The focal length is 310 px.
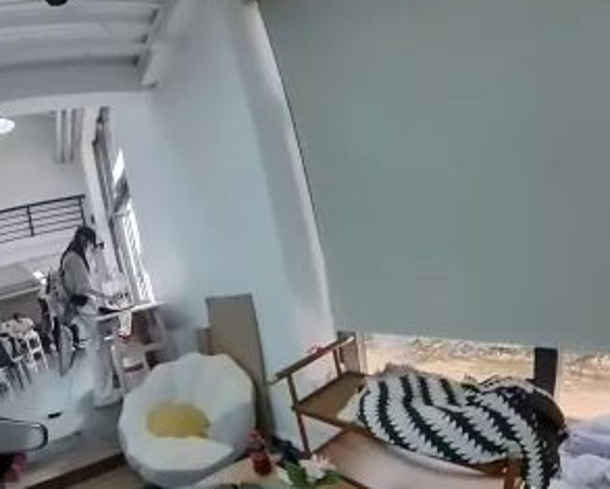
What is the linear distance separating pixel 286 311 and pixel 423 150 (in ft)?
2.875

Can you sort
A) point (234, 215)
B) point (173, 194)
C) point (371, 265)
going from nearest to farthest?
point (371, 265)
point (234, 215)
point (173, 194)

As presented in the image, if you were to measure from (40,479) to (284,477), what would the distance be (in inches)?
66.13

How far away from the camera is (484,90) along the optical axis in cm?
93.0

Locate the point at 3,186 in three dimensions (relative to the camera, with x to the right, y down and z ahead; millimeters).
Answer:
(-6558, -1820, 5358)

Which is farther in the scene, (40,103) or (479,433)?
(40,103)

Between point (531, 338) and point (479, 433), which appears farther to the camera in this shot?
point (531, 338)

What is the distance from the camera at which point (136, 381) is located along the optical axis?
2.325m

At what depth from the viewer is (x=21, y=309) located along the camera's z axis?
461.5 centimetres

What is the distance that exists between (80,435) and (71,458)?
278mm

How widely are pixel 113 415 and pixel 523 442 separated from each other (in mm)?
2535

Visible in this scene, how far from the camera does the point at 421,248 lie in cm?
115.1

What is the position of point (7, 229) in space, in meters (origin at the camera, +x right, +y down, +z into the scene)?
(-6.618, -0.807, 5.432)

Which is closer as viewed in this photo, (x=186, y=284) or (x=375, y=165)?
(x=375, y=165)

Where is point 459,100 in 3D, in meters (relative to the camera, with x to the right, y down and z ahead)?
(0.485, -0.465, 0.992)

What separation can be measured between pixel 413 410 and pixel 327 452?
0.500m

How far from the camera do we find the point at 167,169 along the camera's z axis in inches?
91.84

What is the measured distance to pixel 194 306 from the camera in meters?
2.345

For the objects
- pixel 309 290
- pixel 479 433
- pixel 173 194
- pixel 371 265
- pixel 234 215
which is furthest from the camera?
pixel 173 194

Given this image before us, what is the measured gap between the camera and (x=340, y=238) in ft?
4.740

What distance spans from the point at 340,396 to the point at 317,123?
1.149m

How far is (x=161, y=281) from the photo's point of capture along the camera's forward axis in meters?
2.915

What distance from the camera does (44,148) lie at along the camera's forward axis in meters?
6.058
